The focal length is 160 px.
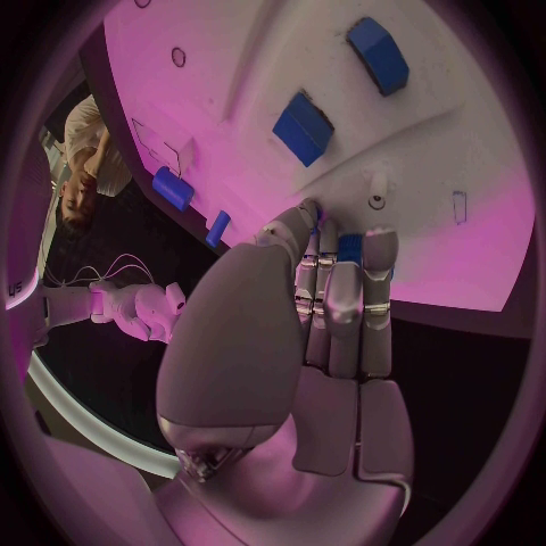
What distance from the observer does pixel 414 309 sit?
5.93 inches

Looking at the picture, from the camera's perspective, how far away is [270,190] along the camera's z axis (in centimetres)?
12.6

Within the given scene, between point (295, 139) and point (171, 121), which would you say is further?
point (171, 121)

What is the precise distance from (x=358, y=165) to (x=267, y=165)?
0.197 ft

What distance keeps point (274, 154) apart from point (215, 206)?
13.3cm

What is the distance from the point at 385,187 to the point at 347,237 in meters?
0.057

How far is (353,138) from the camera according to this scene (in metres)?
0.055

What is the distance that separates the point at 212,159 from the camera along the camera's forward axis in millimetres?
126

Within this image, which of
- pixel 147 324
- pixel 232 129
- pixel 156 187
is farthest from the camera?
pixel 147 324

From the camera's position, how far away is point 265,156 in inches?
3.66

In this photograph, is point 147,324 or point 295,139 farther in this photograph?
point 147,324

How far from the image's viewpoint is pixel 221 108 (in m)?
0.071

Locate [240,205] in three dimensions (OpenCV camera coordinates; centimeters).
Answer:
(-3.8, -6.1, 16.3)

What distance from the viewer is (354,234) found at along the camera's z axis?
11.9 cm

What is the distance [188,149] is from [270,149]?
0.089 m

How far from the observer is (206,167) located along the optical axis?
0.140 meters

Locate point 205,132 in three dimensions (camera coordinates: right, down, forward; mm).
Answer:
(-57, -94, 100)
